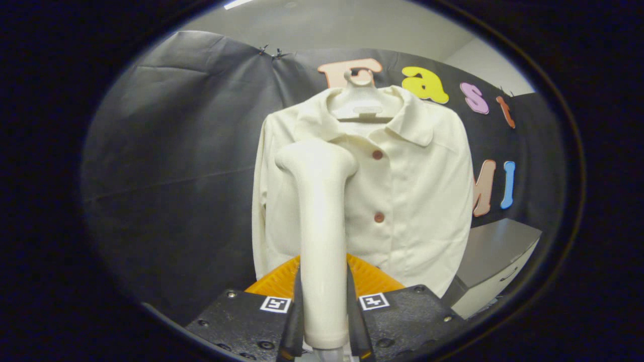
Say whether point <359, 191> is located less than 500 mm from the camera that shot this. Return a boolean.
true

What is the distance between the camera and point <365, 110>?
246 mm

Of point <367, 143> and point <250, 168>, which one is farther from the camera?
point <250, 168>

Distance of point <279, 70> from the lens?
565 mm

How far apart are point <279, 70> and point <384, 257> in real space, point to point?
890 mm

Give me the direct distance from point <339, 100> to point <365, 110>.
56 mm

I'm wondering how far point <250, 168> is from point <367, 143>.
366 mm

